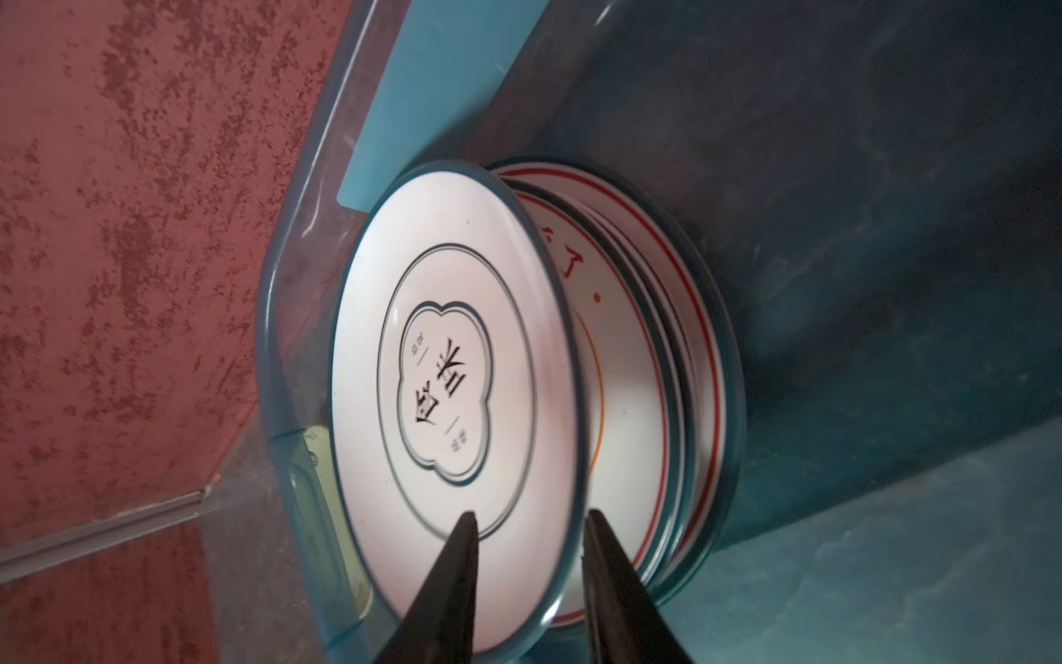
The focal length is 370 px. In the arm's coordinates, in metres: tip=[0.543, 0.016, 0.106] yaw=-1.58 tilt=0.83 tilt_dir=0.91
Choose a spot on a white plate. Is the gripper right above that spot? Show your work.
White plate: pixel (448, 356)
Going straight down, the gripper lands at: (534, 525)
Error right in the picture ≈ -0.050 m
Error up in the picture ≈ 0.039 m
Picture right, in the arm's axes = (cos(yaw), sin(yaw)) = (cos(-1.58), sin(-1.58)) = (-0.009, -1.000)
Picture up, in the arm's axes = (-sin(yaw), cos(yaw)) = (1.000, -0.009)
Move = error right × picture right + error up × picture up = -0.050 × (-0.009, -1.000) + 0.039 × (1.000, -0.009) = (0.039, 0.050) m
Goal = tip + move = (0.543, 0.016) + (0.039, 0.050) = (0.582, 0.066) m
Distance to move = √(0.039² + 0.050²) = 0.063 m
Lined up (within 0.02 m)? 0.063 ≥ 0.02, so no
